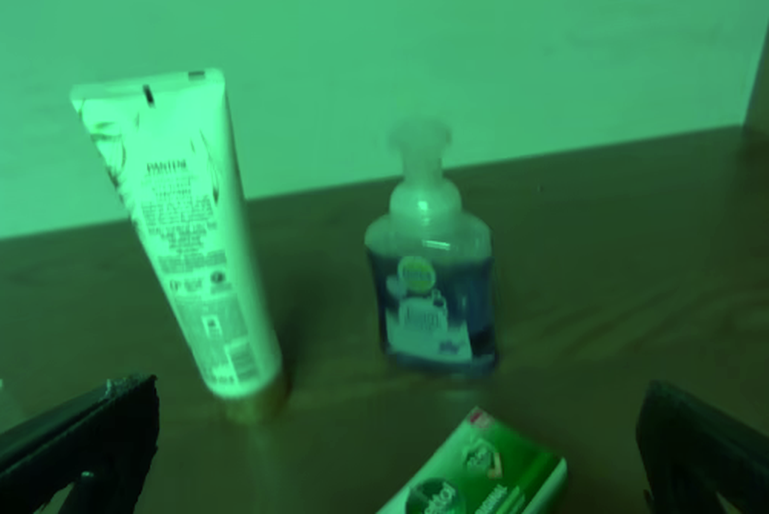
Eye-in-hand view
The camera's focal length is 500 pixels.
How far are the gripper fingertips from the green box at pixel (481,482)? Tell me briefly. About 5.8 inches from the green box at pixel (481,482).
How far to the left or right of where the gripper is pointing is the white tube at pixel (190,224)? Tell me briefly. 4.0 inches to the left, roughly.
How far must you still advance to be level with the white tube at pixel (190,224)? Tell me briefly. 6.2 inches in the pointing direction.
